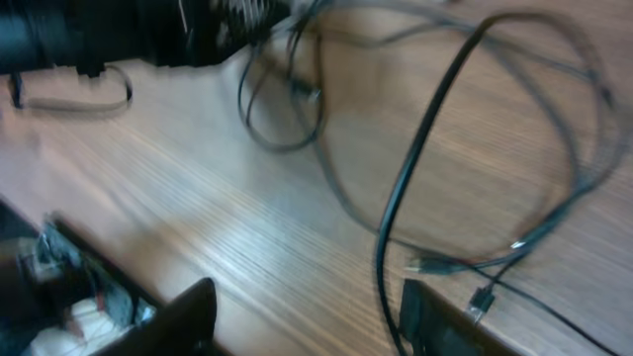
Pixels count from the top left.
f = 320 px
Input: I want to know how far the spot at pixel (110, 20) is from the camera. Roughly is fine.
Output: 0.19 metres
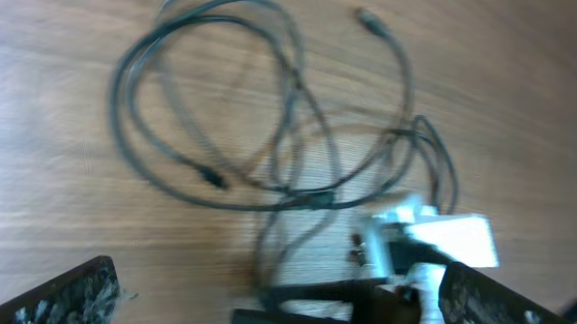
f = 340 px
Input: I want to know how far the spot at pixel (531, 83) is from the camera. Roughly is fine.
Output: 0.45 metres
